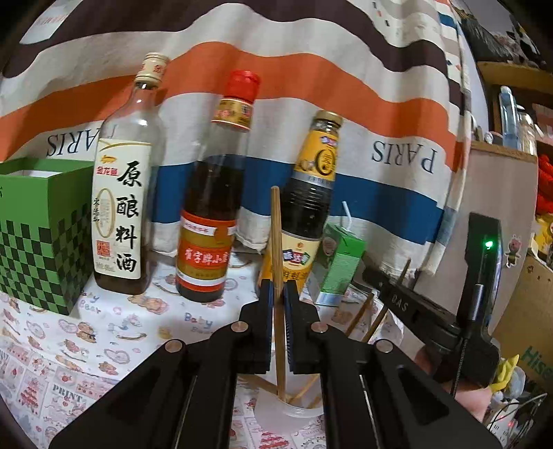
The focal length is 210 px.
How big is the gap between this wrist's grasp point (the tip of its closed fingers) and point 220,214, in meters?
0.104

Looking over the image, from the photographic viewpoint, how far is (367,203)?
1.034ft

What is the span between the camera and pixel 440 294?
11.37 inches

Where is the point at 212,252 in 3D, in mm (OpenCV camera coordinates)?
(-64, 23, 210)

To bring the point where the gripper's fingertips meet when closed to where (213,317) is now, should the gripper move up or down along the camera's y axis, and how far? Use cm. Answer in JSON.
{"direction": "down", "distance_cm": 6.0}

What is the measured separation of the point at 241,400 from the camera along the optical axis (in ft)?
0.767

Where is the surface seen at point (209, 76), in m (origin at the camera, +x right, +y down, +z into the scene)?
(-0.069, -0.162, 0.172)

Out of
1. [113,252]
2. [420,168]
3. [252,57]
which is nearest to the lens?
[113,252]

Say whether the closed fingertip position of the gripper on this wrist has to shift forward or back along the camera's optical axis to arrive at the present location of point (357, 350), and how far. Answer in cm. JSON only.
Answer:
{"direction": "back", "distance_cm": 6.3}

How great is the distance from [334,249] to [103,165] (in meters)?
0.284

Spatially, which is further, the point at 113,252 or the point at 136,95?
the point at 113,252

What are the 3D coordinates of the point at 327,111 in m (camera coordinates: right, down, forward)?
(0.059, -0.136, 0.208)

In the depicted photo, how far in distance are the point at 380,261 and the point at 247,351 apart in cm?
26.5

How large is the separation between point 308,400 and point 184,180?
0.878ft

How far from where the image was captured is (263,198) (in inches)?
9.66

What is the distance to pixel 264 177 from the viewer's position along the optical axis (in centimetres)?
23.8

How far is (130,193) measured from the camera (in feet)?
0.524

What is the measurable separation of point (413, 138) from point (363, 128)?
3.00 inches

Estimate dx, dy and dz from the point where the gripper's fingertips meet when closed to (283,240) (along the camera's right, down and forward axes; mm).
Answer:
(10, -23, 106)

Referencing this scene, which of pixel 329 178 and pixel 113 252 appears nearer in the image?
pixel 113 252

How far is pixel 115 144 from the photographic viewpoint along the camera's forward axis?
5.46 inches

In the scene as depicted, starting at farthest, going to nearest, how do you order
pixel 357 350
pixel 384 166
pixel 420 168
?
pixel 384 166 > pixel 420 168 > pixel 357 350

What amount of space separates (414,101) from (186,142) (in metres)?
0.313

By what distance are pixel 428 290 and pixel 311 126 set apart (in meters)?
0.354

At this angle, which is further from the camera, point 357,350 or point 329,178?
point 329,178

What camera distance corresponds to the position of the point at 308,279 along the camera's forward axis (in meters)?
0.325

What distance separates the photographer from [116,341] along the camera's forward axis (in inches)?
6.60
